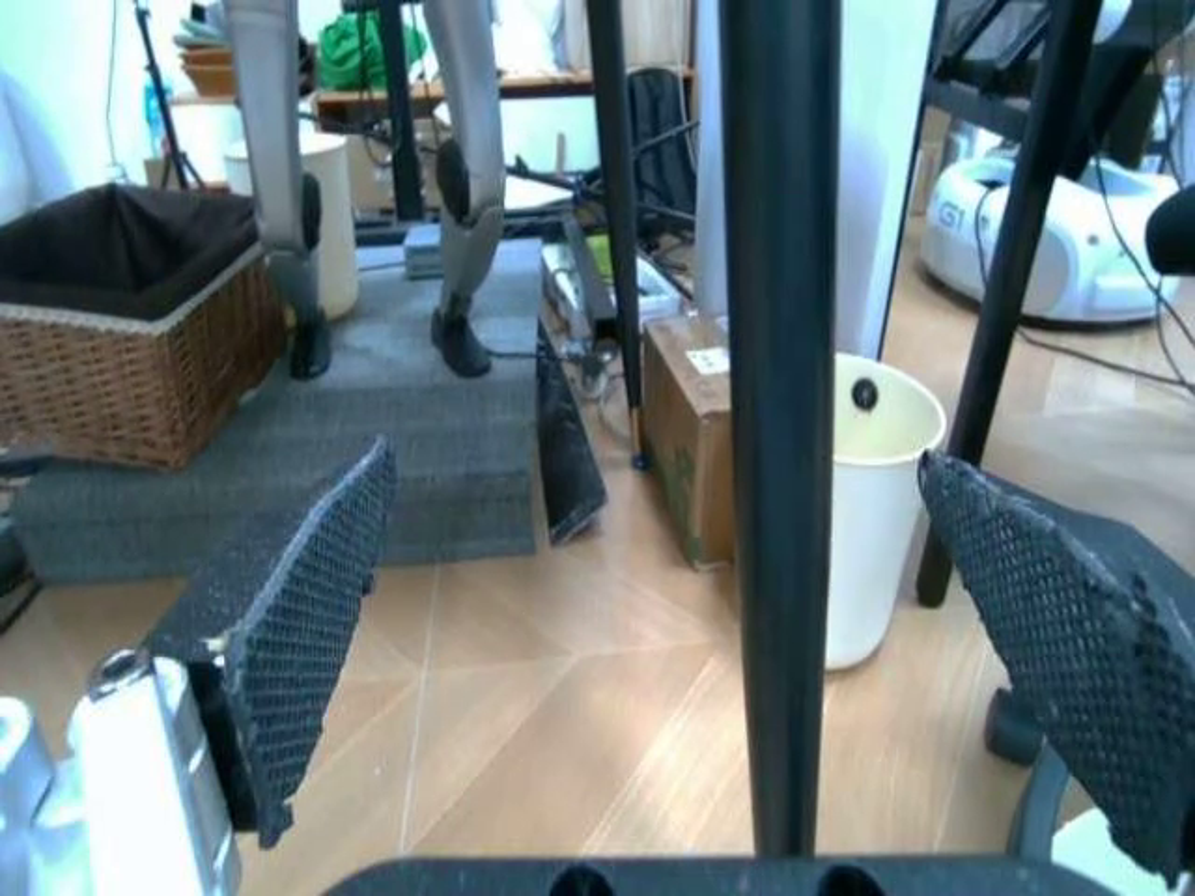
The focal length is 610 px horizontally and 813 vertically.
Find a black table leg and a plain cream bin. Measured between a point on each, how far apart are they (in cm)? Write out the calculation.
Black table leg: pixel (777, 45), depth ≈ 22.8 cm
Plain cream bin: pixel (882, 439), depth ≈ 80.4 cm
Difference across the image ≈ 33.4 cm
Depth difference = 80.4 − 22.8 = 57.6 cm
Straight-line distance = √(difference across the image² + depth difference²) = √(33.4² + 57.6²) = 66.6 cm
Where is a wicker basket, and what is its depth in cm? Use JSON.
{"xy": [98, 387], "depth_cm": 85.9}
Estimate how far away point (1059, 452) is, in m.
1.11
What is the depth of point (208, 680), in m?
0.07
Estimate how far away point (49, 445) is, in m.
0.89
